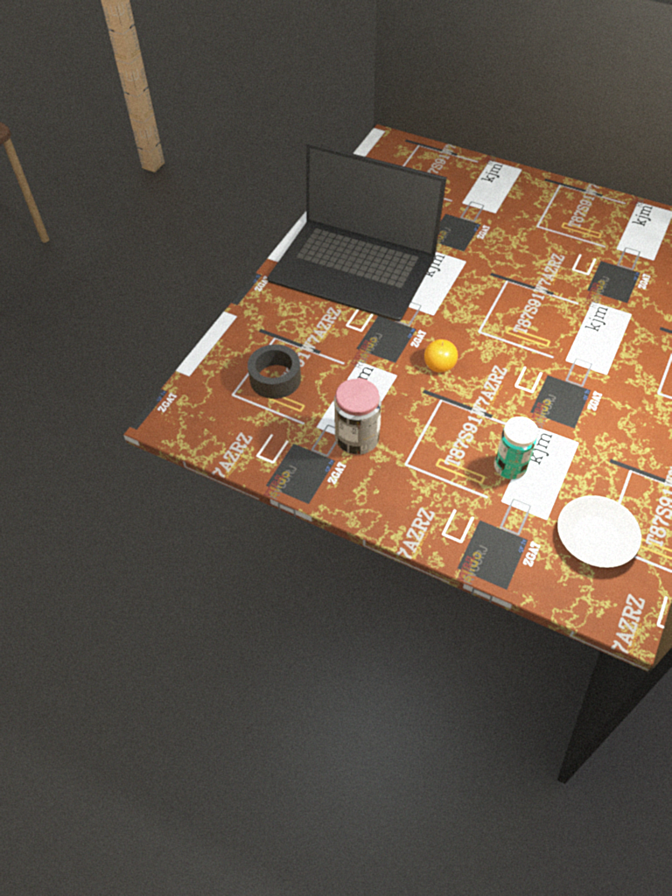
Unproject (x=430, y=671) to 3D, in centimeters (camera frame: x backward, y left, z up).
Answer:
(-206.1, -24.4, -57.4)

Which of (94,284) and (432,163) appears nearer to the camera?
(432,163)

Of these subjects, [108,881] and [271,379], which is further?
[108,881]

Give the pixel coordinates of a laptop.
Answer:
(363, 233)

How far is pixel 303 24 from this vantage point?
3966 mm

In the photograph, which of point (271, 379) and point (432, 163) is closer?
point (271, 379)

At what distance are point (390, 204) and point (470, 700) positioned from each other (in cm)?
122.2

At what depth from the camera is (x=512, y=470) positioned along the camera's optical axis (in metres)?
1.494

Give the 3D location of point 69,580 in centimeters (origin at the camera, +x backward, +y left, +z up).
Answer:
(-222.6, 73.9, -36.8)

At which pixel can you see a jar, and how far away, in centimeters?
[515, 448], 144.1 centimeters

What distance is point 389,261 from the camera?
186.6 centimetres

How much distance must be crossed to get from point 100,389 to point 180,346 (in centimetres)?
30.6

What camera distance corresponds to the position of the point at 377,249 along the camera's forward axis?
1888mm

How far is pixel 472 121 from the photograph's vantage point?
6.773 feet

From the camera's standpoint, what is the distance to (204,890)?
1781 mm

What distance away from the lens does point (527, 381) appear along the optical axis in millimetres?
1666

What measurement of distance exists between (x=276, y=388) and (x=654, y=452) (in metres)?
0.753

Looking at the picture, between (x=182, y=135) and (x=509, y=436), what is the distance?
259.0 centimetres

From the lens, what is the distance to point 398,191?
5.867 feet
